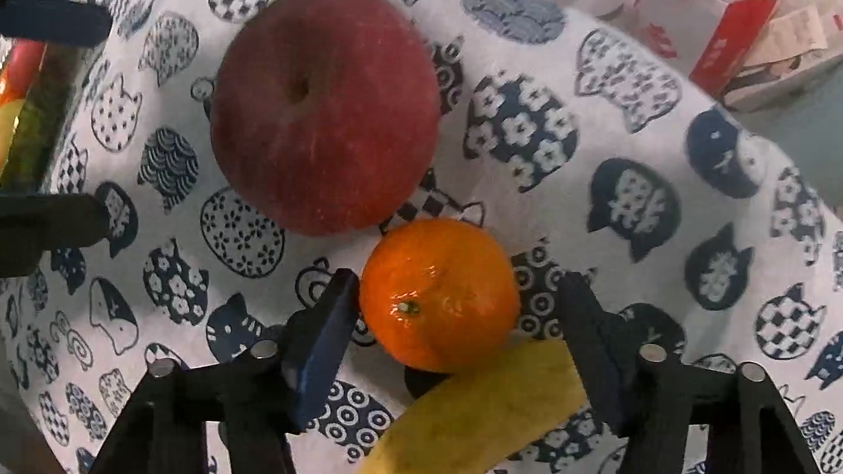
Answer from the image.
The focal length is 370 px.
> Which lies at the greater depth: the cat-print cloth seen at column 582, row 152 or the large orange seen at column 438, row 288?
cat-print cloth
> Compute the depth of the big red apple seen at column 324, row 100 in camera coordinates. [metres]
0.079
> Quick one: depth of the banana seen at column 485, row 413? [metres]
0.099
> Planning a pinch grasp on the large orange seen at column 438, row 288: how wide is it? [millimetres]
44
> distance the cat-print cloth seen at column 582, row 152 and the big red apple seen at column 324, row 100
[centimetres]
9.1
